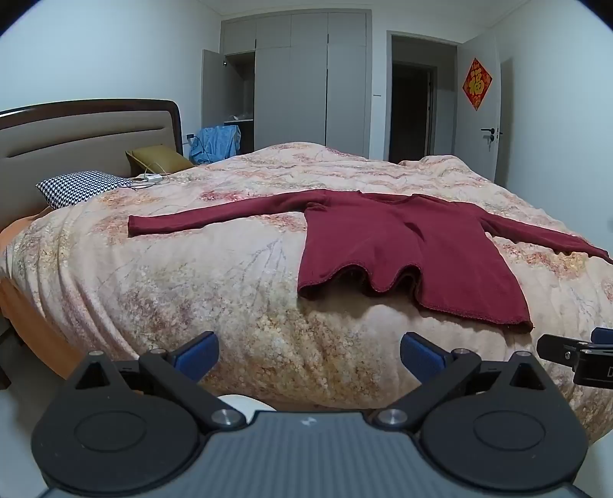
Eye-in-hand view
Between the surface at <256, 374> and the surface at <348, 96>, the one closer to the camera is the surface at <256, 374>.
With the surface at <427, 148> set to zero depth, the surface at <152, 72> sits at -7.9ft.
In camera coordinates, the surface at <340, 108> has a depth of 9.1ft.
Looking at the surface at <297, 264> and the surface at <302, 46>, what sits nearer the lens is the surface at <297, 264>.
